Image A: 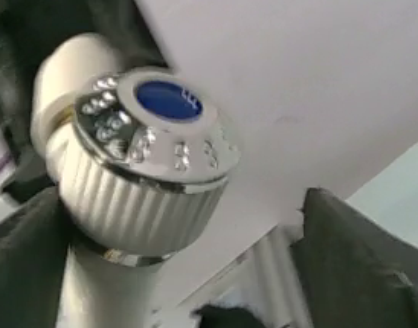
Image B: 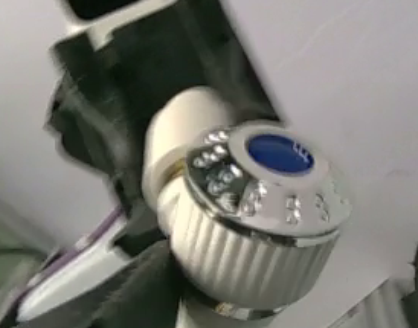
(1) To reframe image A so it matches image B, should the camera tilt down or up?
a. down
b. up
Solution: b
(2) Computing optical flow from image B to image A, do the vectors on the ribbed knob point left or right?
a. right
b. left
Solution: b
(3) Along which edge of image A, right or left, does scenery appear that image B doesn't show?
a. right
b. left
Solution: a
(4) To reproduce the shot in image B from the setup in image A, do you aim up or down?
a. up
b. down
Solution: a
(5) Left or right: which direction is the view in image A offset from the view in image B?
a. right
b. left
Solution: a
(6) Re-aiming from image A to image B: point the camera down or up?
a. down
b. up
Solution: b
